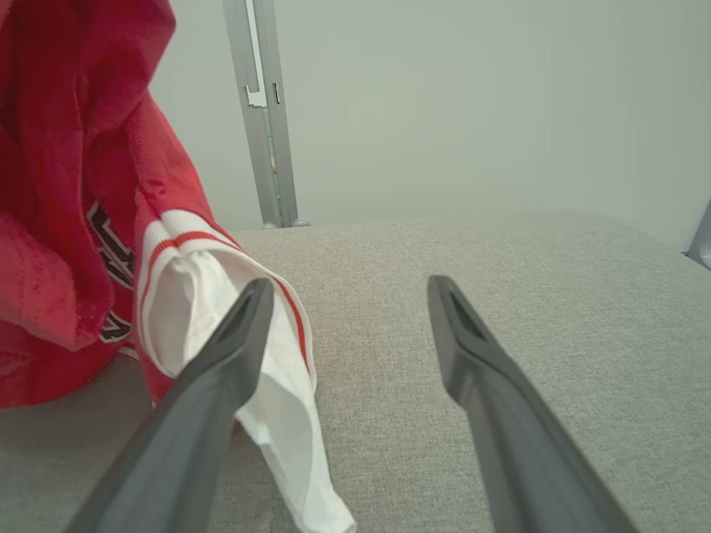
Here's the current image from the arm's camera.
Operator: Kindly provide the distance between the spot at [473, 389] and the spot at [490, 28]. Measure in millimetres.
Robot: I'd say 755 mm.
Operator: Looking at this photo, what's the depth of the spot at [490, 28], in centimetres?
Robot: Somewhere near 66.5 cm.
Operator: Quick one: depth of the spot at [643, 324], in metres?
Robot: About 0.305 m from the camera.
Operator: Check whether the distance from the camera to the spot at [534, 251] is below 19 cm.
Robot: No.
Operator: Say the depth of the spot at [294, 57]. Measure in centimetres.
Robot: It's about 66.0 cm away.
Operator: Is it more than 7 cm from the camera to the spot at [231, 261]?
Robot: Yes.
